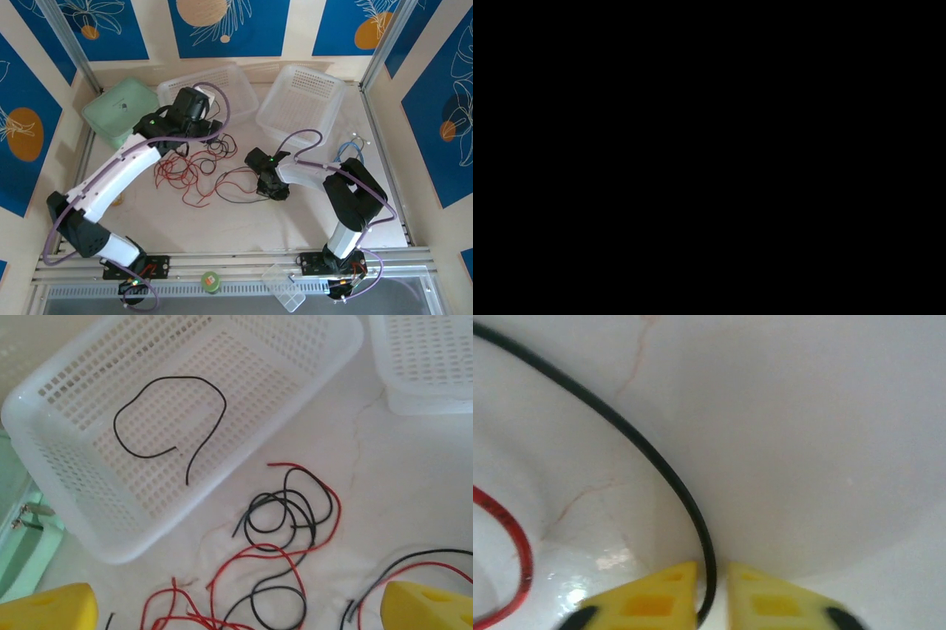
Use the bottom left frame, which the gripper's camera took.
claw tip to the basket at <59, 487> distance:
11.5 in
